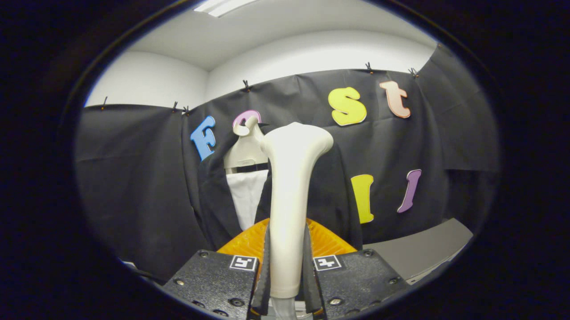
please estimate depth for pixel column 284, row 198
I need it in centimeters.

11.9cm from the camera.

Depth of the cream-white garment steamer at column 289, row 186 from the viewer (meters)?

0.122m or so.

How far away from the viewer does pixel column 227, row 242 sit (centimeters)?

It's 29.5cm away.

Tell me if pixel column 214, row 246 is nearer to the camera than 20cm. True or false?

false

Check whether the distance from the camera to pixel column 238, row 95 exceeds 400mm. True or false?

true

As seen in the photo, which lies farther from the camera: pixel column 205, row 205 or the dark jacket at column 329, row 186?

Pixel column 205, row 205 is the farther one.

